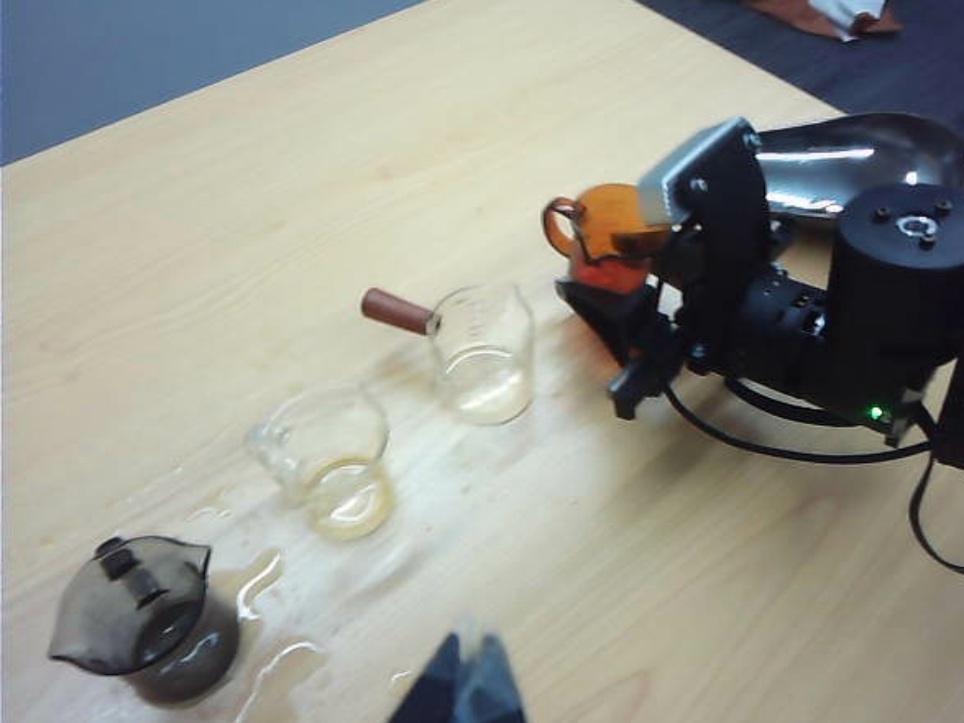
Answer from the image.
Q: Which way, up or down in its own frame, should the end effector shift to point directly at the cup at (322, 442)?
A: Down
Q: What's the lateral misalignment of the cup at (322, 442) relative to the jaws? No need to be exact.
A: Left: 12 cm
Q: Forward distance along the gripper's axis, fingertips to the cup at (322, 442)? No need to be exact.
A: Around 29 cm
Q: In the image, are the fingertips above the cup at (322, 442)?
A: No
